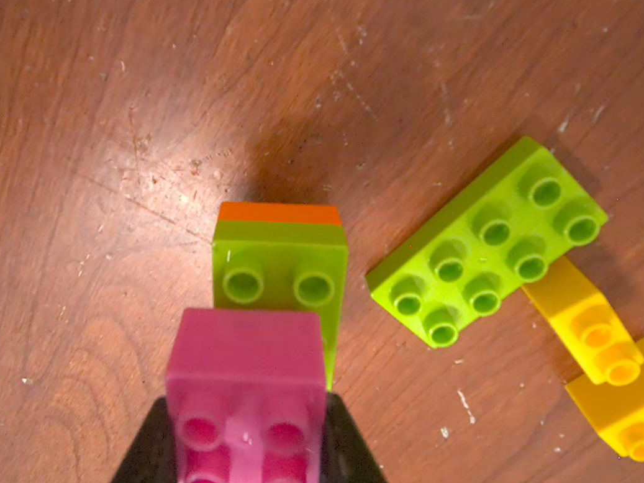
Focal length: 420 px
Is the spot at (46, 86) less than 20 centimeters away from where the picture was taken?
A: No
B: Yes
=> B
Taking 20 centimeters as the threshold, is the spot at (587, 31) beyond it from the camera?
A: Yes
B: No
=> B
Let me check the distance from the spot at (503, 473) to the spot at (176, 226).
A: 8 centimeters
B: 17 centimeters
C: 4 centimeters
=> B
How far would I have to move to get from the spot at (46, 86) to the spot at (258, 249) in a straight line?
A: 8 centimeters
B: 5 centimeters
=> A
